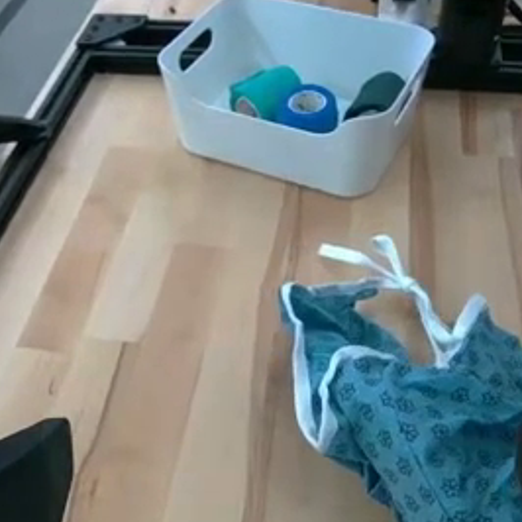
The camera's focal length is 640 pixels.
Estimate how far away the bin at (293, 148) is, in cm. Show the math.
Actual size ≈ 20.5 cm
Opposite edges: (161, 49), (407, 119)
Apparent size = √((407 - 161)² + (119 - 49)²) = 256 px
Depth = focal length · actual size / apparent size = 640 · 20.5 / 256 = 51.2 cm
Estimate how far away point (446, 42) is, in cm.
55.9
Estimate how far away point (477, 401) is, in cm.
32.5
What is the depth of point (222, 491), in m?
0.36
